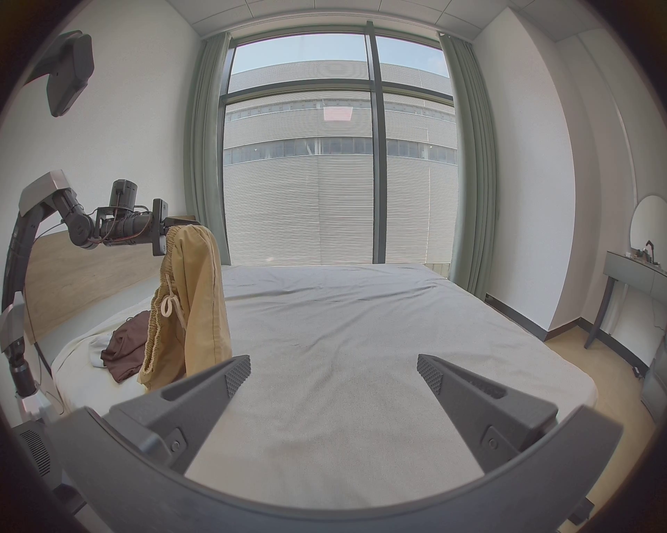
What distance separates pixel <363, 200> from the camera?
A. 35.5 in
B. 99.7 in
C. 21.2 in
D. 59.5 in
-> D
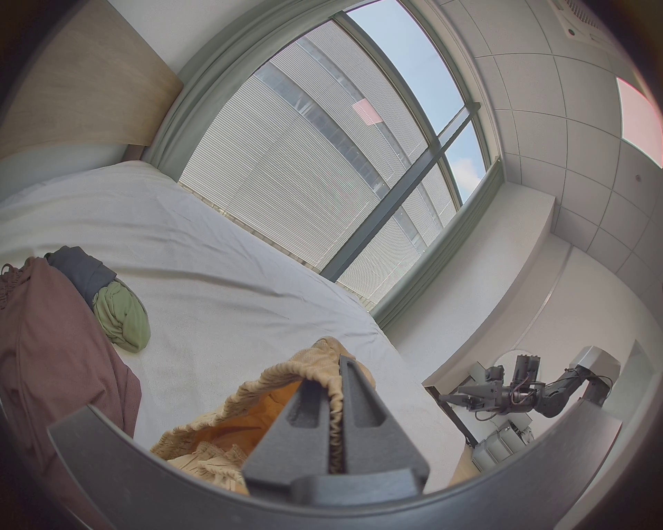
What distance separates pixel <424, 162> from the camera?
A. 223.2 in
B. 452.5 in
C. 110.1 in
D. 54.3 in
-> D
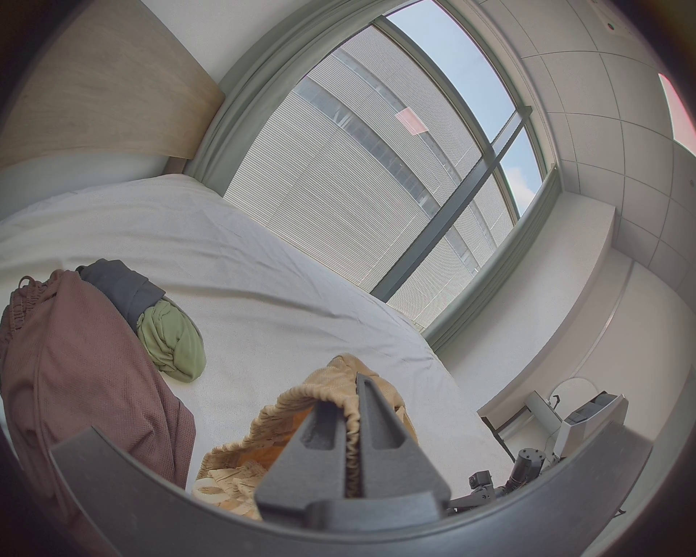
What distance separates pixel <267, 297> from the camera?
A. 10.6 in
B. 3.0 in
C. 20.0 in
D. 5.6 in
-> C
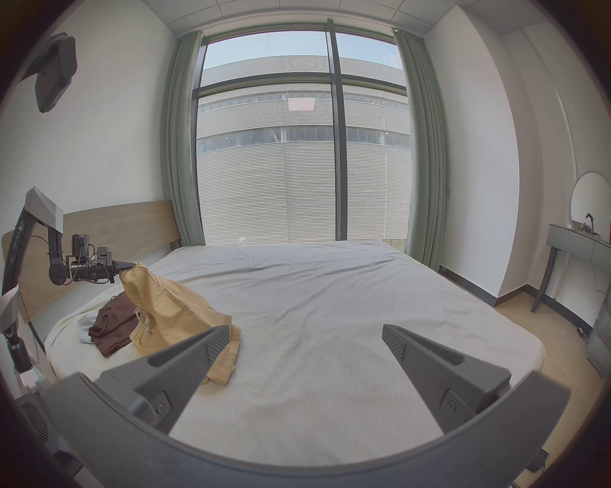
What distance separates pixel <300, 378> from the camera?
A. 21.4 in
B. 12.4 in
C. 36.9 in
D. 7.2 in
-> B
